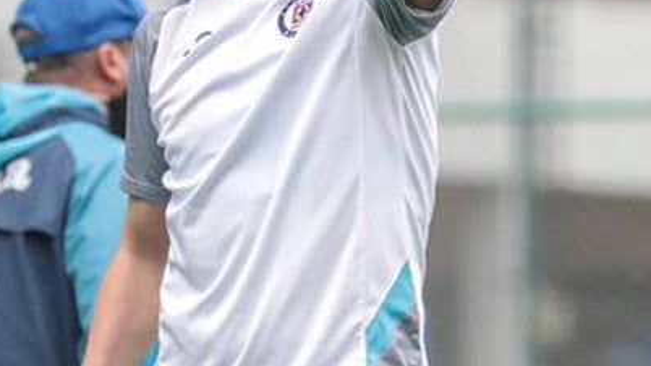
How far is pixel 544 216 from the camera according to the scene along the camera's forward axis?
1114 inches

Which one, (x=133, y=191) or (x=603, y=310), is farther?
(x=603, y=310)

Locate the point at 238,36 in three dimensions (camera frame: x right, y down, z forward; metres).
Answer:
(-0.13, -0.21, 9.34)

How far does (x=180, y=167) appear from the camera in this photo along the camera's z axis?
9525mm

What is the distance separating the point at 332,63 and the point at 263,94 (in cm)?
13

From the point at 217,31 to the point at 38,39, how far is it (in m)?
2.81

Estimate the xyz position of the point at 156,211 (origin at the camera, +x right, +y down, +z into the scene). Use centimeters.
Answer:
(-26, 4, 995)

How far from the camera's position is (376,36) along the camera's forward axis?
30.0 feet

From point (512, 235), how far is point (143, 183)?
18380 mm

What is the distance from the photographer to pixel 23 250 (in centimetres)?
1161

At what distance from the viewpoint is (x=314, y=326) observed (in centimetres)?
914

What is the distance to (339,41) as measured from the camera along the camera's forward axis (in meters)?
9.14

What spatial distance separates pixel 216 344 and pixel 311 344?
0.19 meters

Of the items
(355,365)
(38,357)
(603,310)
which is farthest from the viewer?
(603,310)

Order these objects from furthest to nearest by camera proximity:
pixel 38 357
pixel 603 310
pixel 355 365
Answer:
pixel 603 310
pixel 38 357
pixel 355 365

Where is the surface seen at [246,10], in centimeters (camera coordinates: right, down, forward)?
(-11, -25, 933)

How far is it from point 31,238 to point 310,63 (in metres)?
2.51

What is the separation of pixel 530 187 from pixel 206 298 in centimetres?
1898

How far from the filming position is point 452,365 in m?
27.5

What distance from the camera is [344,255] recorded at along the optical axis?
30.0 ft

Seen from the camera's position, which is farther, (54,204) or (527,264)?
(527,264)

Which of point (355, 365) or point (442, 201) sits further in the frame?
point (442, 201)

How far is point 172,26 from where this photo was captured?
961cm
